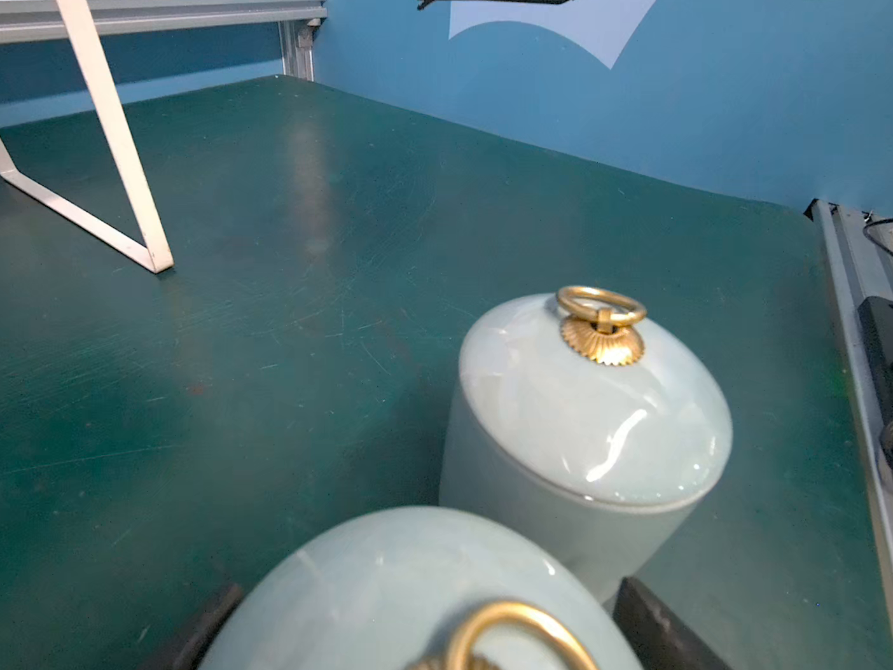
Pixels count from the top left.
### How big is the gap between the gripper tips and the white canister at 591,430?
The Euclidean distance from the gripper fingertips to the white canister at 591,430 is 50 mm.

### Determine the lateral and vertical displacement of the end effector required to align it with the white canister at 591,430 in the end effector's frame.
In the end effector's frame, pointing the fingers straight at the white canister at 591,430 calls for a shift of 38 mm right and 25 mm up.

